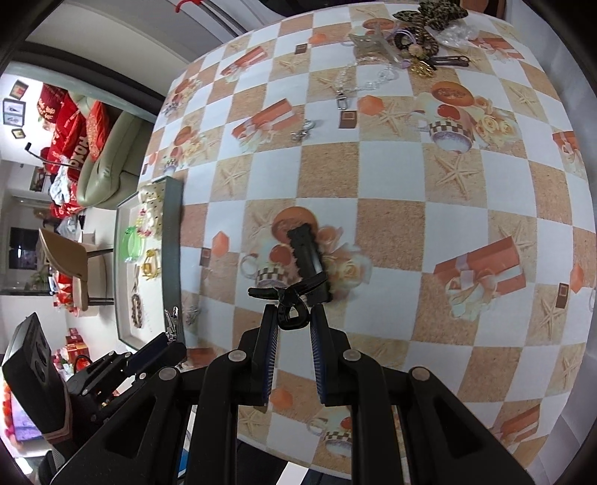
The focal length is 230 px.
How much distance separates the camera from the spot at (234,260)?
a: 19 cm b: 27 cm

b: 27 cm

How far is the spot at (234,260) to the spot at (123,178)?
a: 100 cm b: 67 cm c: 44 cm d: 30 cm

a: 100 cm

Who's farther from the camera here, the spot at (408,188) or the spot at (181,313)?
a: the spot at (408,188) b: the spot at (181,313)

b: the spot at (181,313)

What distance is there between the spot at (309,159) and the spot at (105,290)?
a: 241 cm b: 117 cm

a: 241 cm

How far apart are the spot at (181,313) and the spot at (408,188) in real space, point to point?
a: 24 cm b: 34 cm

b: 34 cm

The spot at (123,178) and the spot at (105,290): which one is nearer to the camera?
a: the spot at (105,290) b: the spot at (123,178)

b: the spot at (123,178)

